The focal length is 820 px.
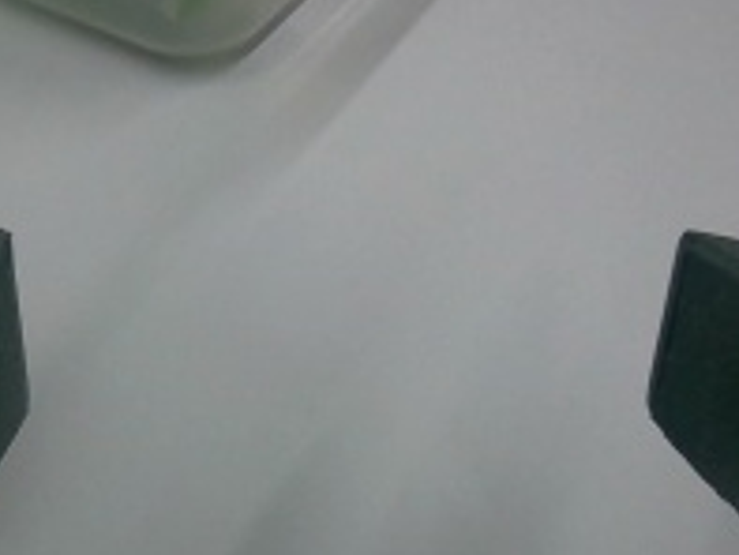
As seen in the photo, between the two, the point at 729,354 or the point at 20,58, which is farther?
the point at 20,58

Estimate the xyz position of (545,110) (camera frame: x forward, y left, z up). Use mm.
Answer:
(207, -43, 41)

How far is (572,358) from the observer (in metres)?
0.162

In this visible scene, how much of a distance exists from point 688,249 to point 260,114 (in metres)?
0.127

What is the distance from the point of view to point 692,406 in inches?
3.83

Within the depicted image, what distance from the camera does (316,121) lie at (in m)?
0.201

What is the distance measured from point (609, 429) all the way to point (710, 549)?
0.083 feet

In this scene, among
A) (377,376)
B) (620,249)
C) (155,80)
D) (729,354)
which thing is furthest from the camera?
(155,80)

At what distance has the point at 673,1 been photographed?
0.238m

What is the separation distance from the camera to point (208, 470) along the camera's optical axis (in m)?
0.143

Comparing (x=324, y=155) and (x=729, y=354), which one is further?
(x=324, y=155)

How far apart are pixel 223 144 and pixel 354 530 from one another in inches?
3.92

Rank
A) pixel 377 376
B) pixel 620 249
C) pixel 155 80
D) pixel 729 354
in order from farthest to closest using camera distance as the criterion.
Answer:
pixel 155 80
pixel 620 249
pixel 377 376
pixel 729 354

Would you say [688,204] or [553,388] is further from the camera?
[688,204]

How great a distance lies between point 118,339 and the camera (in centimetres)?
15.9

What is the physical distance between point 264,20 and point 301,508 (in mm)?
127

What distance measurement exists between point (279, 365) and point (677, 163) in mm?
106

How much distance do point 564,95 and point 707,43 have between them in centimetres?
4.6

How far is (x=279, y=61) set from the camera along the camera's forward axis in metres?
0.214

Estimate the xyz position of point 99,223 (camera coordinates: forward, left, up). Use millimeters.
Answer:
(178, 61, 12)

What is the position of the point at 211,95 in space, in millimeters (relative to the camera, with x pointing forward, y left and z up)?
(205, 40, 46)

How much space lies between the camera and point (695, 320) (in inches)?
3.80

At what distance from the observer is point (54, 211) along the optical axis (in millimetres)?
179
